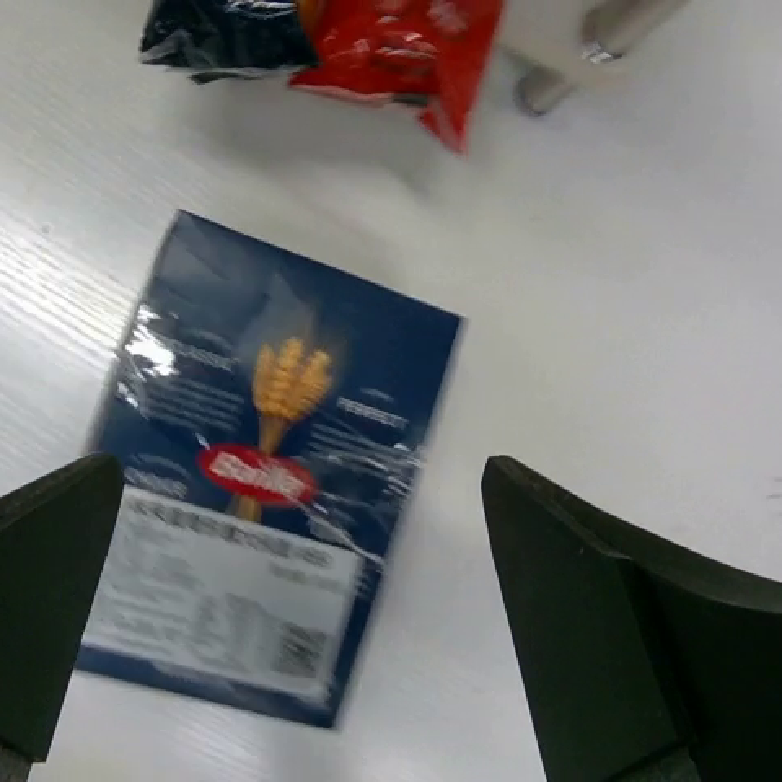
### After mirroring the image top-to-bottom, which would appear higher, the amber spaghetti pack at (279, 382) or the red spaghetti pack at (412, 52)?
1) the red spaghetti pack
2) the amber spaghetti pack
2

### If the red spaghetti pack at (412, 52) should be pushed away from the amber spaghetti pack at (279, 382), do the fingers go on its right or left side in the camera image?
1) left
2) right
1

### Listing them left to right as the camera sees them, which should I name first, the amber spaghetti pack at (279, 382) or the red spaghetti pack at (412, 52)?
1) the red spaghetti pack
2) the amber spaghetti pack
2

